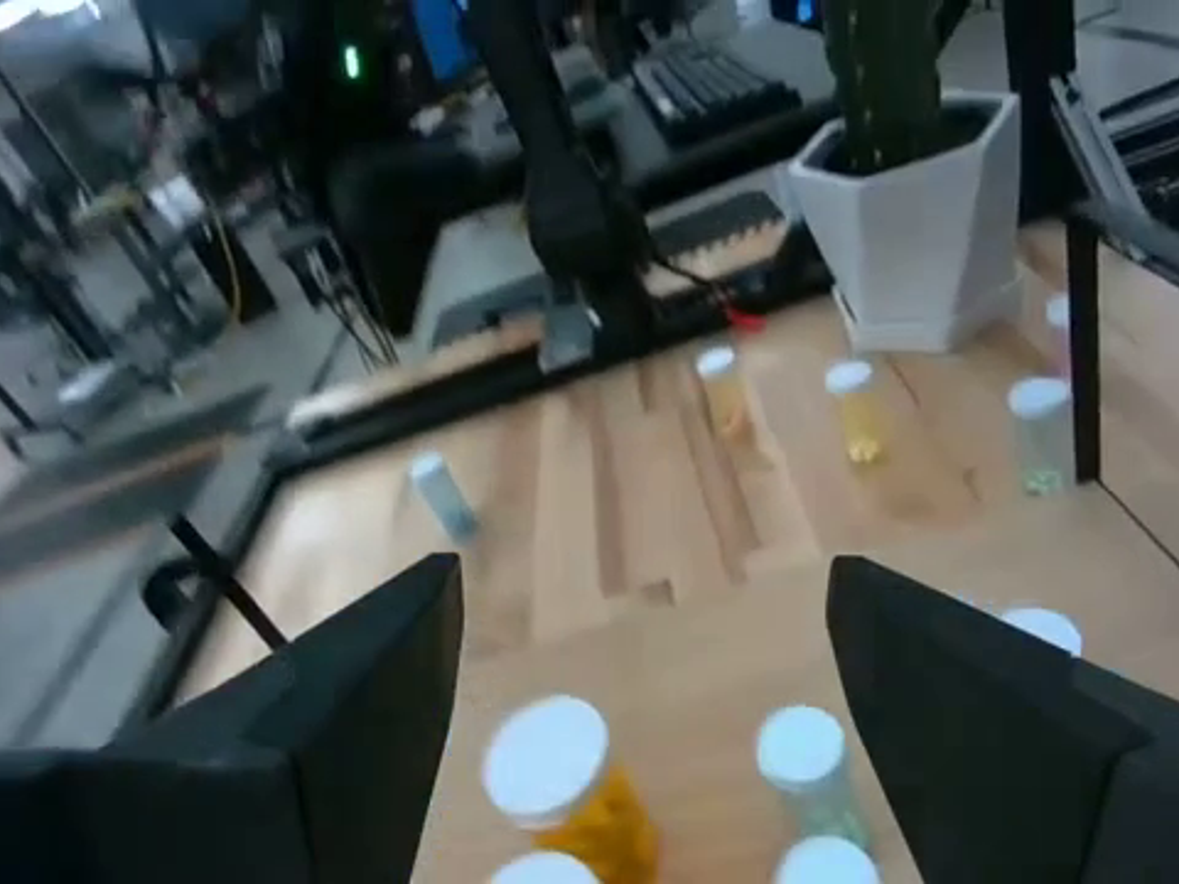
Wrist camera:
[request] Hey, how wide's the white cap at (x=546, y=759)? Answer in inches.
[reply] About 1.7 inches
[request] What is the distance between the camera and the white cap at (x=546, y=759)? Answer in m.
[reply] About 0.264 meters
